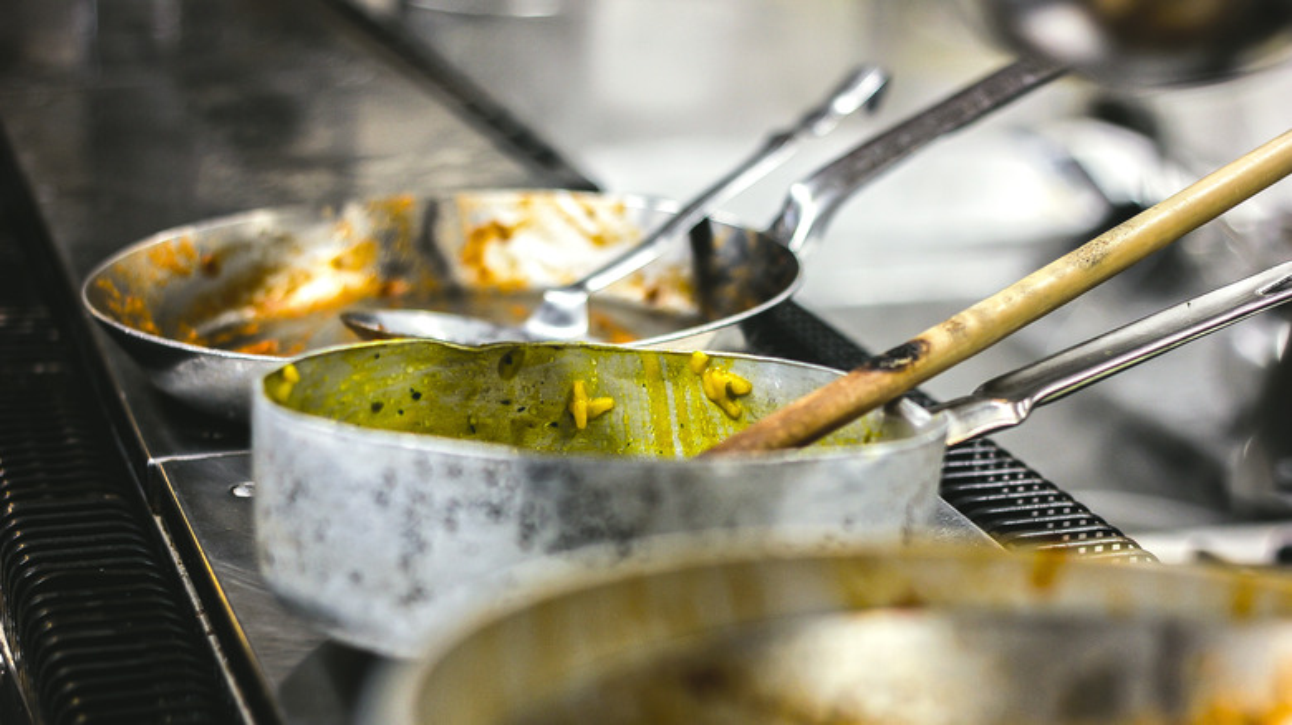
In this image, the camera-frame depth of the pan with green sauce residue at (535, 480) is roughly 56 centimetres.
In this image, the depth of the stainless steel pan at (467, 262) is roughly 91 centimetres.
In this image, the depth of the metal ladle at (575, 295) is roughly 85 centimetres.
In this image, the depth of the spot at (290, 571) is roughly 58 centimetres.
